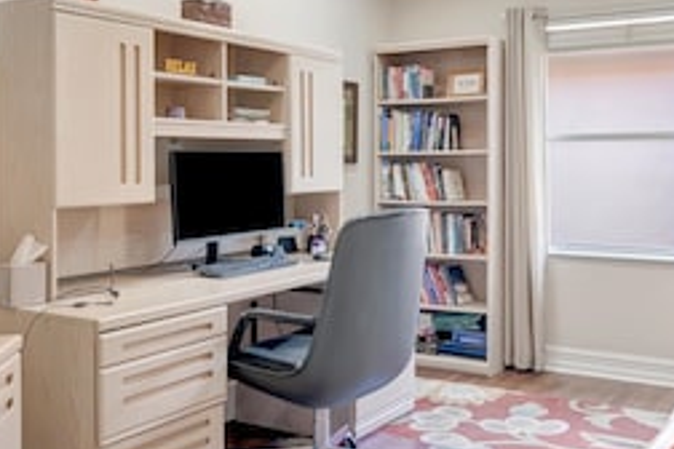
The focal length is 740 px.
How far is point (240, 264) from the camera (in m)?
3.062
